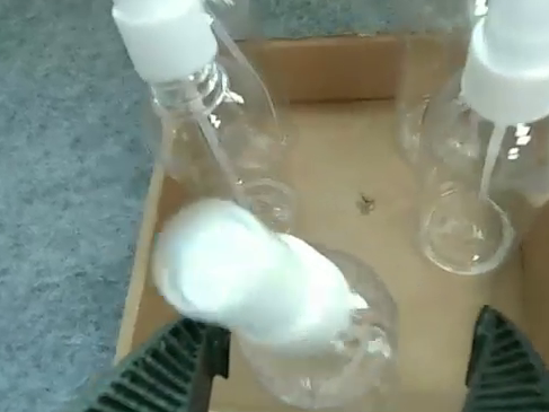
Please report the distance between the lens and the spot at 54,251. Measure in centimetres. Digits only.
25.2

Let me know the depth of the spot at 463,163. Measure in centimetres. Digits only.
14.0

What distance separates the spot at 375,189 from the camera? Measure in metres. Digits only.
0.228

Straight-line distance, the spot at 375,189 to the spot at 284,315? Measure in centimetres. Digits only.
15.0

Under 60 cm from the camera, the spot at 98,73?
yes

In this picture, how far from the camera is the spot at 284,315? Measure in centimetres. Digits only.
8.7

